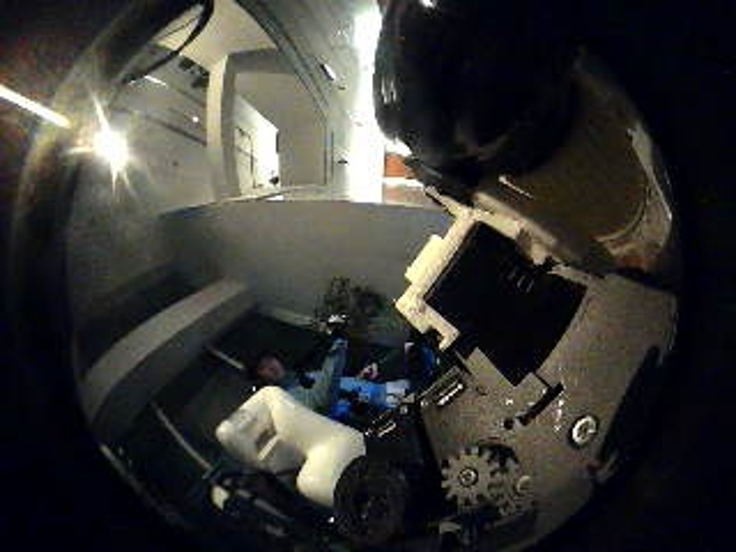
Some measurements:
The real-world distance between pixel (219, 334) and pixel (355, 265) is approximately 263 cm.
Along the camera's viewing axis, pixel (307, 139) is 331 cm out.
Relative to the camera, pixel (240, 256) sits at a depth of 257 cm.
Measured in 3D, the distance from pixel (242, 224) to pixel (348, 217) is 174 cm.
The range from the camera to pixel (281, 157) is 362 cm.
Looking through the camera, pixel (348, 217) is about 194 cm away.
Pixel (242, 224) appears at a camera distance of 230 cm.
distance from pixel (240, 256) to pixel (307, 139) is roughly 302 cm
